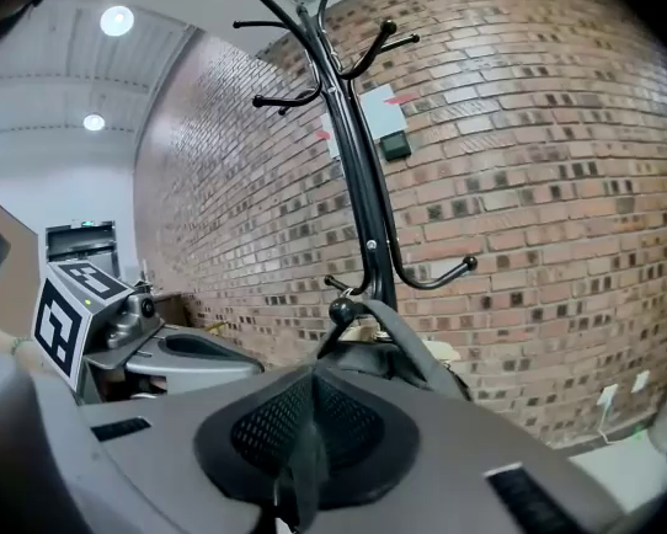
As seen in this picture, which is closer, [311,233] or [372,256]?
[372,256]

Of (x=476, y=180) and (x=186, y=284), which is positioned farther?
(x=186, y=284)

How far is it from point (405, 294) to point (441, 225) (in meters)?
0.247

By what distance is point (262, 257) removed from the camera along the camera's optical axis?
890mm

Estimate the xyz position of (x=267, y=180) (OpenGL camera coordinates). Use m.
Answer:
(-0.309, 0.419, -0.813)

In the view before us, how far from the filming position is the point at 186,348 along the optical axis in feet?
0.451

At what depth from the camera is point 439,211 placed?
1.705 ft

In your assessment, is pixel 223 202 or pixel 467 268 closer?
pixel 467 268

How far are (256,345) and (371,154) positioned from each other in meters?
1.128

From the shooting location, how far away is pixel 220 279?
1107 millimetres

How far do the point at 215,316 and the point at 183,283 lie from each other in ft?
2.101

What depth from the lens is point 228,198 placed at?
0.971 metres

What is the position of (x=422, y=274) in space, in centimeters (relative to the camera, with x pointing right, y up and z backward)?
(28.7, -2.4, -57.0)

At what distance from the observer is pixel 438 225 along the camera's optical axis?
0.528 metres

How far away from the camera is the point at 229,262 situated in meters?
1.034

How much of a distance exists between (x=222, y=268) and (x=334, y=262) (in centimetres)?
81.2

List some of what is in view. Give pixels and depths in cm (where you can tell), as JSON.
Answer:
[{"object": "low ball-tipped hook", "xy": [343, 310], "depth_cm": 13.7}, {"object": "backpack", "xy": [295, 437]}]

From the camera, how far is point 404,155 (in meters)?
0.536
